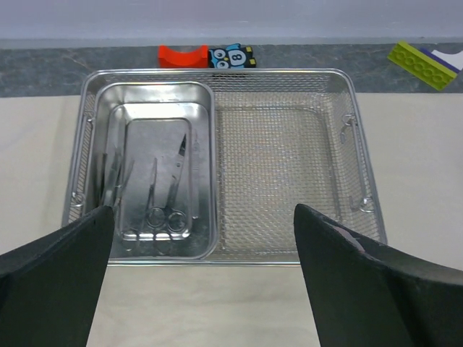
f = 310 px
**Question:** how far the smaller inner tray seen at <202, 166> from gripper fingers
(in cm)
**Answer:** 28 cm.

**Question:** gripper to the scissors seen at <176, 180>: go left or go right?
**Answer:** Left.

